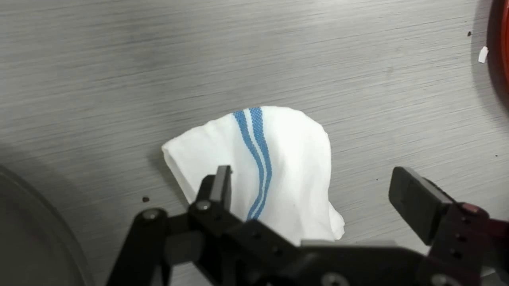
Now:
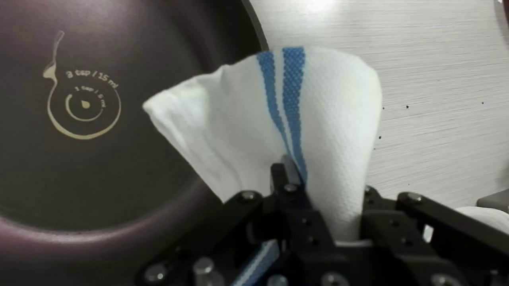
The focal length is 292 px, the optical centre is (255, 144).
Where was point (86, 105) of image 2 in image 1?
out of view
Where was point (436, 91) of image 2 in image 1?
[362, 191]
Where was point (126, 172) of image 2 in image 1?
out of view
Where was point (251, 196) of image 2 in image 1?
on the gripper
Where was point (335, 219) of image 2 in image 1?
on the gripper
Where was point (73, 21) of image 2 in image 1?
out of view
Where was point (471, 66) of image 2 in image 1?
[414, 153]
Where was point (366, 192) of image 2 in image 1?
on the gripper
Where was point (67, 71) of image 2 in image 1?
out of view
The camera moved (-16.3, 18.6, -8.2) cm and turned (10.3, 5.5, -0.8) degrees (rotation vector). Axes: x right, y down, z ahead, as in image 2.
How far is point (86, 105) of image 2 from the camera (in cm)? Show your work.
In image 1: out of view, so can't triangulate
Depth by eye: about 25.7 cm
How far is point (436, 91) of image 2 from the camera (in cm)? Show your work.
In image 1: (362, 191)
Lens distortion: small
Without the rotation = (362, 191) rotated by (-10.3, -5.5, 0.8) degrees = (334, 246)
Shift in y = 246 - 91 = 155 px
Pixels from centre = 246 - 144 = 102 px
Depth = (focal length * move down - pixels from centre * move ahead) / shift = (292 * 18.6 - 102 * (-8.2)) / 155 = (5431.2 - (-836.4)) / 155 = 6267.6 / 155 = 40.4 cm
